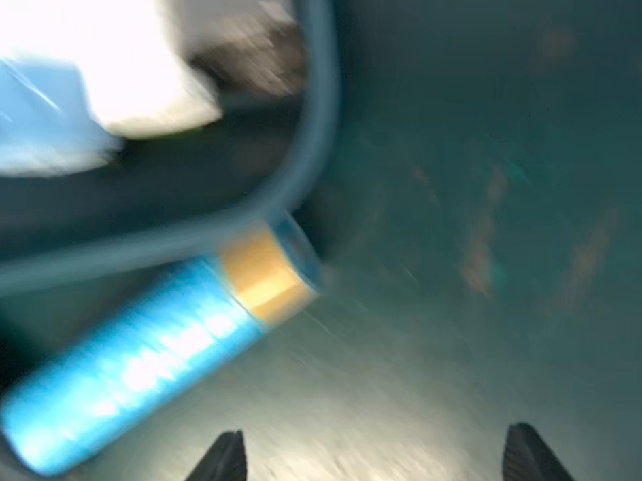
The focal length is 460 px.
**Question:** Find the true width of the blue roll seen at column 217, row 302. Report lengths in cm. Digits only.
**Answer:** 4.2

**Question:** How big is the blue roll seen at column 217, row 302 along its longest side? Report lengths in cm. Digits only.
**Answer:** 15.6

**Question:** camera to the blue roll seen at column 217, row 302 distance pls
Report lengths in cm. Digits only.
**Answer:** 19.3

